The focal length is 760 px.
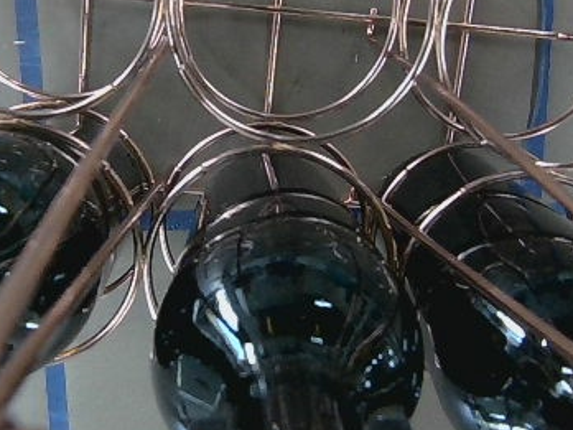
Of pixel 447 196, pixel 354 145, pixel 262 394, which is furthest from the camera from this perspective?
pixel 354 145

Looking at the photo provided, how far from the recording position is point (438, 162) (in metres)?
0.316

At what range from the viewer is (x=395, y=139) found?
36.8 cm

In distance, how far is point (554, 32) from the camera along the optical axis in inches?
13.94

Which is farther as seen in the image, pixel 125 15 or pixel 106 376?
pixel 106 376

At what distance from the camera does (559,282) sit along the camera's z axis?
0.216 metres

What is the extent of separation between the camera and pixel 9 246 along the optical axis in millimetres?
187

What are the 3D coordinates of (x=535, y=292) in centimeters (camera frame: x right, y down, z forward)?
(6.9, 2.1, 21.7)

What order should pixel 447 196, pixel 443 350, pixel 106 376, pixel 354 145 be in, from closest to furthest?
1. pixel 443 350
2. pixel 447 196
3. pixel 354 145
4. pixel 106 376

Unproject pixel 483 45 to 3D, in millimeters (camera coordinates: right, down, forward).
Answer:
(92, -80, 358)

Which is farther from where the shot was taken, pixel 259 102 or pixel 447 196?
pixel 259 102

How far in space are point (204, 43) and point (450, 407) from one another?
0.648 ft

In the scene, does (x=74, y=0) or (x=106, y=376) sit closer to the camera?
(x=74, y=0)

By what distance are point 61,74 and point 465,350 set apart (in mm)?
224

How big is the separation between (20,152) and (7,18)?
16.2 centimetres

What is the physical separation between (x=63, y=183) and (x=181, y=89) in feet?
0.491

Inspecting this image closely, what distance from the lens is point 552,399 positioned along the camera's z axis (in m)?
0.206

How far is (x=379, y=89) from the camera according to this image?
36.1 centimetres

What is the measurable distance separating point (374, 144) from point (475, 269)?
140 mm

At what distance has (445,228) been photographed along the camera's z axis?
0.869 ft

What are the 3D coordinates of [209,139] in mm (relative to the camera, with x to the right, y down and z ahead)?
(-36, -36, 359)

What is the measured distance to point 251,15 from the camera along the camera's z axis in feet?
1.138
